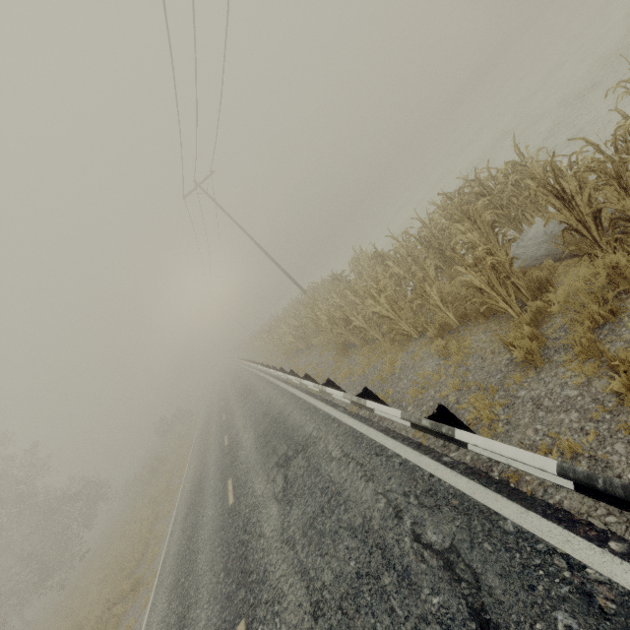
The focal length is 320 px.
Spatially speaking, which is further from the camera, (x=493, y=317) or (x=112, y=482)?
(x=112, y=482)

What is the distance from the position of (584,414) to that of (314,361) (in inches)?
414

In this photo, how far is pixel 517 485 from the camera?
3350 millimetres

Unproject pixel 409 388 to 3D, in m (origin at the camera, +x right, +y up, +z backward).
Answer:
(1.90, -1.47, -6.31)

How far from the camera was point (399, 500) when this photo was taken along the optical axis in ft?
14.1

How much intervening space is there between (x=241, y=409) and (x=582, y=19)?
34.3 meters

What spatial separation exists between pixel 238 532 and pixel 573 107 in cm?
1640

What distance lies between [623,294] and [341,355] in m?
7.71

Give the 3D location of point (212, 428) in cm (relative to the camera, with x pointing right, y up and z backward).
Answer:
(-702, -775, -2148)

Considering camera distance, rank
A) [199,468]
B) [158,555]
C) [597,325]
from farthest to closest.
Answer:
1. [199,468]
2. [158,555]
3. [597,325]

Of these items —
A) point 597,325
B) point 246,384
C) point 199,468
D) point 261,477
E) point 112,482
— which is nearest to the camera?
point 597,325

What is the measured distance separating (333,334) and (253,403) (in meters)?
7.38

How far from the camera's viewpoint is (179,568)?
8867 mm

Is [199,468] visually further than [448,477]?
Yes

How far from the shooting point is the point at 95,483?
28.3 metres

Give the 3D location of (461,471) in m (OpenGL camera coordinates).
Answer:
(1.82, -1.94, -3.92)

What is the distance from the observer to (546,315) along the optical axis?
15.6 feet

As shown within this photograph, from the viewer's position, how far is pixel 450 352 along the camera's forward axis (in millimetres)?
5988

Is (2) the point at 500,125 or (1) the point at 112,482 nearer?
(2) the point at 500,125

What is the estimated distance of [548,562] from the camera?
8.57 feet

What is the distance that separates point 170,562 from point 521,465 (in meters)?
11.6

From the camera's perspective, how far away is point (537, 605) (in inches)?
97.1
